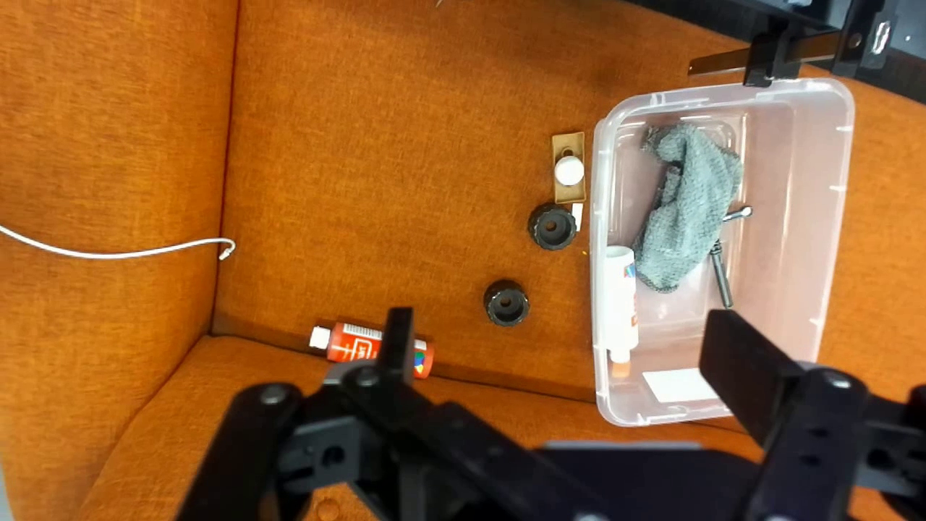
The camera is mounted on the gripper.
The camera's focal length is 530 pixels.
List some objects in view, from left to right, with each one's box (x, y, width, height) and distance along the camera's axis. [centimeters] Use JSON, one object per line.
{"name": "red bottle", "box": [309, 323, 125, 56], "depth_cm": 73.8}
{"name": "black round knob", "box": [484, 279, 46, 48], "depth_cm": 75.0}
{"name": "black round knob", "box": [528, 203, 49, 47], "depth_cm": 71.4}
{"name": "brass plate with white knob", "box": [551, 132, 35, 72], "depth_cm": 68.5}
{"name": "clear plastic bin", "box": [590, 79, 264, 347], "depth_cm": 61.9}
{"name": "white bottle", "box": [602, 246, 38, 117], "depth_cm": 68.4}
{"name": "gray cloth", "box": [632, 124, 111, 168], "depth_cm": 64.6}

